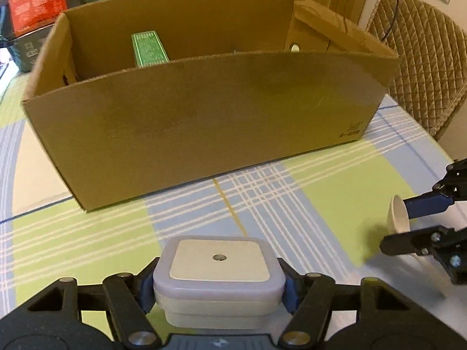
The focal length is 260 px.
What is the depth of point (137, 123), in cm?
16.5
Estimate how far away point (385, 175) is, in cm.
27.9
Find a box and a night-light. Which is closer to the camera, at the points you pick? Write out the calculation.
Box: pixel (204, 123), depth ≈ 18.9 cm
Night-light: pixel (219, 274), depth ≈ 11.1 cm
Comparison: 11.1 < 18.9
Closer to the camera: night-light
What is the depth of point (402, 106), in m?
0.69
